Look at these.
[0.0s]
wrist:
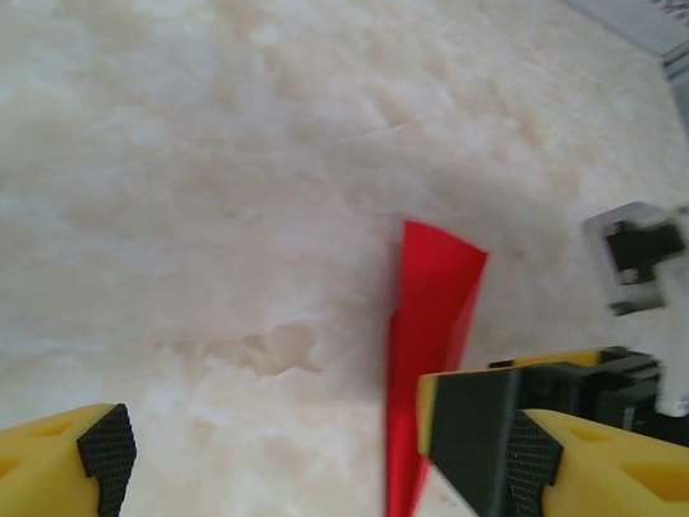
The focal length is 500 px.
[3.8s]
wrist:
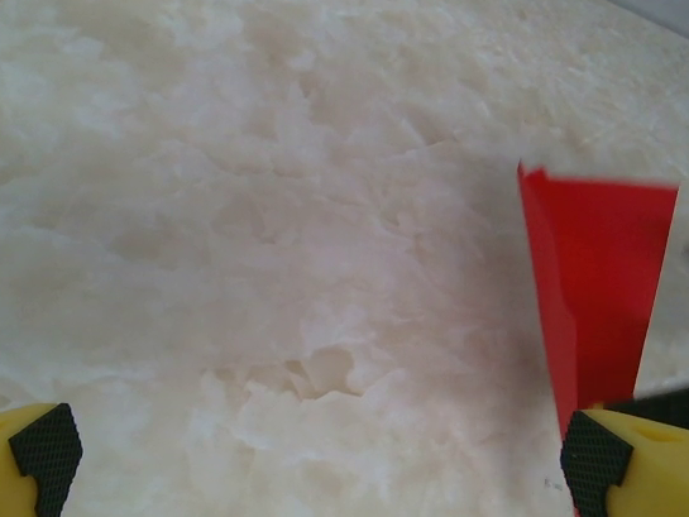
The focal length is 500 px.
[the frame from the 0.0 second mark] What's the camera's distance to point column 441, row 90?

Close to 40.6 centimetres.

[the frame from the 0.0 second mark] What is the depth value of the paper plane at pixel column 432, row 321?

About 31.2 centimetres.

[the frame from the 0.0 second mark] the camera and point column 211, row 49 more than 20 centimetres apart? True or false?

True

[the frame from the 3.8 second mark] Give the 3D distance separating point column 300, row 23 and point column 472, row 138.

Around 15.2 centimetres.

